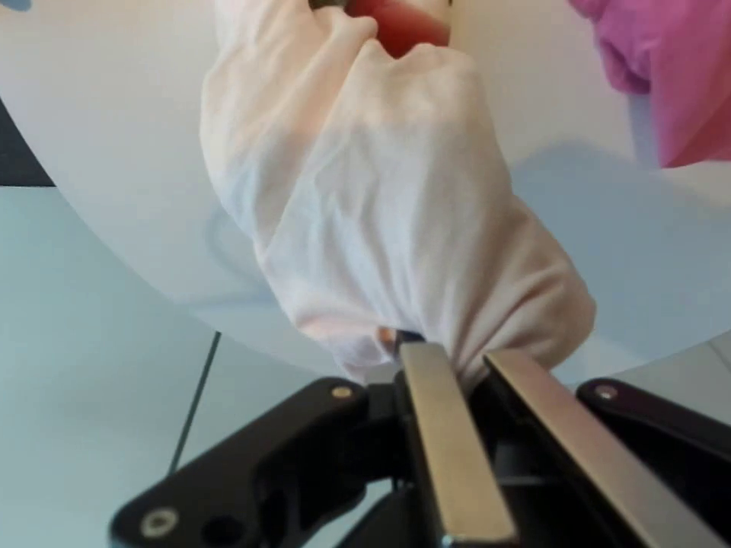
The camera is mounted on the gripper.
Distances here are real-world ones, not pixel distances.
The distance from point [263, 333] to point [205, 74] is 0.288 m.
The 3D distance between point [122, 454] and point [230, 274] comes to 0.422 m.
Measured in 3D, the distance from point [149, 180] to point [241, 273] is 0.132 m.
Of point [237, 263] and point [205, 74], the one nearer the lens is point [205, 74].
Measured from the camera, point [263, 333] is 0.632 m away.
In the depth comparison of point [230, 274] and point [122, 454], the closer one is point [230, 274].
